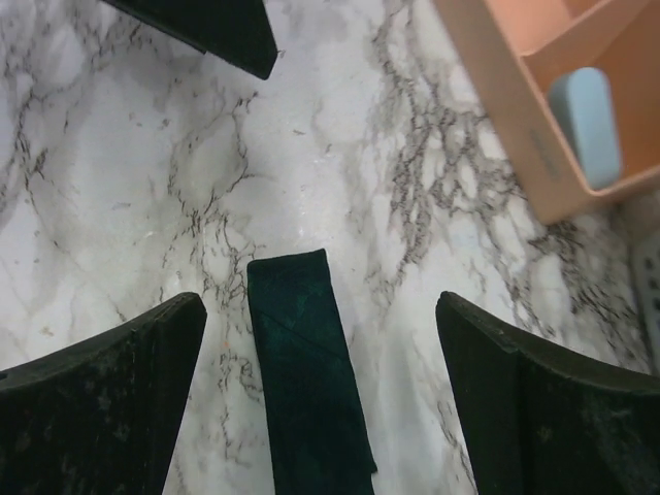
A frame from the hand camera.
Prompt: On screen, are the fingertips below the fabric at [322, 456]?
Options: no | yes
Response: no

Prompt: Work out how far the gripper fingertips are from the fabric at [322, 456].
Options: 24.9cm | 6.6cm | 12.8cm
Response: 6.6cm

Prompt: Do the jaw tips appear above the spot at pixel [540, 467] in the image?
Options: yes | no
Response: yes

